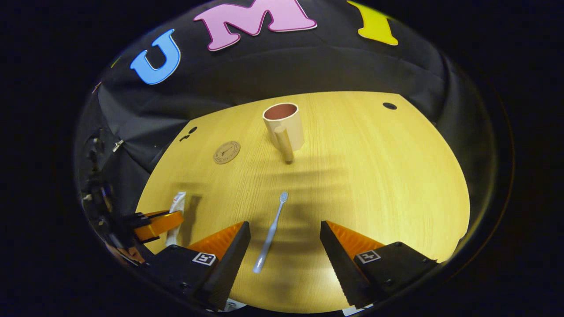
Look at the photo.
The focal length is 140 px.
<question>Camera distance of the pale toothbrush at column 271, row 233?</question>
<answer>21.5 cm or so.</answer>
<question>Work out how far the coaster at column 227, row 152 is from the camera's viewpoint.</question>
<answer>Around 39.3 cm.</answer>
<question>How distant is the pale toothbrush at column 271, row 233 from the coaster at column 227, row 152?</question>
<answer>Roughly 28.5 cm.</answer>
<question>From where this photo was taken, how far away is point column 378, row 121?</question>
<answer>33.1 cm from the camera.</answer>
<question>what's the gap in depth from point column 383, row 150 to point column 387, row 121</question>
<answer>Close to 5.6 cm.</answer>
<question>Depth of point column 231, row 158 from the viewer?</question>
<answer>About 36.9 cm.</answer>
